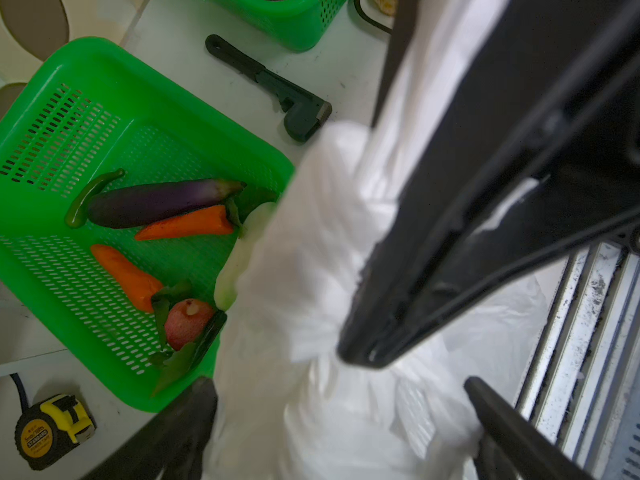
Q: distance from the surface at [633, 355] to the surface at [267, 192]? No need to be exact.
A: 0.44 m
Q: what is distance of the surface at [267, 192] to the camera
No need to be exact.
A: 0.34 m
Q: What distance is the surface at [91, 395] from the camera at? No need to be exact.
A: 0.38 m
